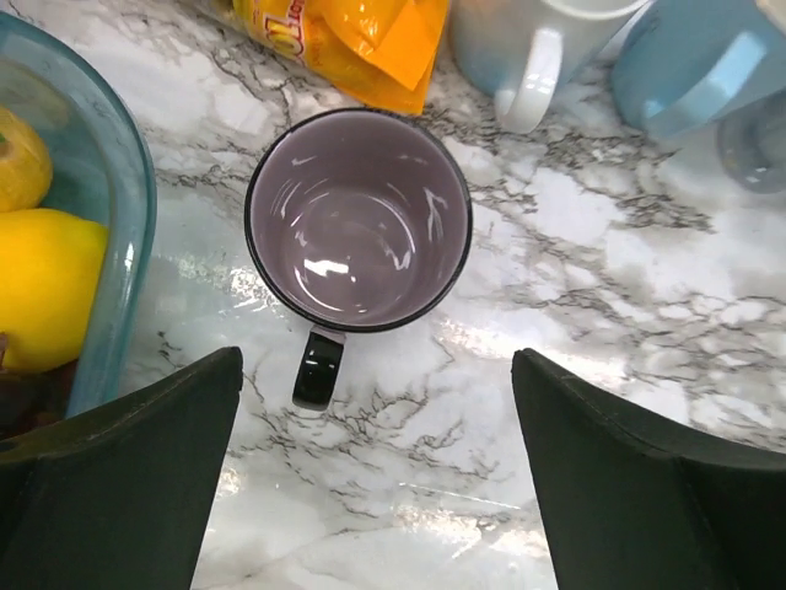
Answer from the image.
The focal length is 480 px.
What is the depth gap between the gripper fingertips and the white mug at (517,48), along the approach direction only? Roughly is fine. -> 0.17 m ahead.
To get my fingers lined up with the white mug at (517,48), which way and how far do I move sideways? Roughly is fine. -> 0.07 m to the right to line up with the white mug at (517,48).
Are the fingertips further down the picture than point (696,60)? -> Yes.
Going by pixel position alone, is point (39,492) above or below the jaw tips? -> In the image, point (39,492) is below the jaw tips.
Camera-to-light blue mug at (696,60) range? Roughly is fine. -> 0.23 m, roughly.
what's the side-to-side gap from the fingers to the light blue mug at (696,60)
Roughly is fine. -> 0.15 m to the right, approximately.
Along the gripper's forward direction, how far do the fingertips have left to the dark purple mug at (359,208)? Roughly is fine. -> 0.13 m forward.
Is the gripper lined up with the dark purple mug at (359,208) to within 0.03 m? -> no
